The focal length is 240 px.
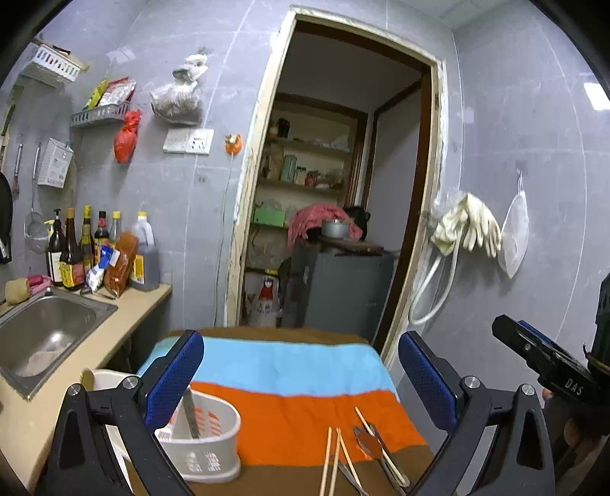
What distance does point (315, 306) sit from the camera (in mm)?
1248

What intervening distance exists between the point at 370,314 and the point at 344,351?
2.899ft

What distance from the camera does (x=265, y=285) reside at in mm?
1770

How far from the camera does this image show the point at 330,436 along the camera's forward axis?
30.0cm

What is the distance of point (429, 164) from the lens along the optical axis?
81.8 centimetres

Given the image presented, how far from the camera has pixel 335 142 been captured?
1.885 metres

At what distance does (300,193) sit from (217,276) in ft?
4.855

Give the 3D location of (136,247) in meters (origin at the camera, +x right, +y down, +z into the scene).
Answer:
(-0.514, -0.059, 0.599)

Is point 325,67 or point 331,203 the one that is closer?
point 325,67

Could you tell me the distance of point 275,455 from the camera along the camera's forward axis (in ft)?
0.834

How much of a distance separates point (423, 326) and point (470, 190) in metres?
0.628

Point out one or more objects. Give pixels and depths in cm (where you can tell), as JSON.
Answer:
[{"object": "steel sink", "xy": [41, 332]}, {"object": "open doorway", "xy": [343, 190], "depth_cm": 205.3}, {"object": "white slotted utensil holder", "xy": [201, 446], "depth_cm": 15.7}, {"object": "grey cabinet", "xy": [347, 289], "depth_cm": 126.5}]

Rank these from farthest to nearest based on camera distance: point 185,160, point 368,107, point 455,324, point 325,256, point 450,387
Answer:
point 368,107
point 325,256
point 455,324
point 185,160
point 450,387

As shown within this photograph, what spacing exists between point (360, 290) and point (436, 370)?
49.16 inches

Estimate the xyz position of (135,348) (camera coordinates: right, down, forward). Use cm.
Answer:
(-70.7, 35.0, 77.5)

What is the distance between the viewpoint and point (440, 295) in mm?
851

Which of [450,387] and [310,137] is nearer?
[450,387]

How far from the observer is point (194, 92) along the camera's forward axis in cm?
53.5
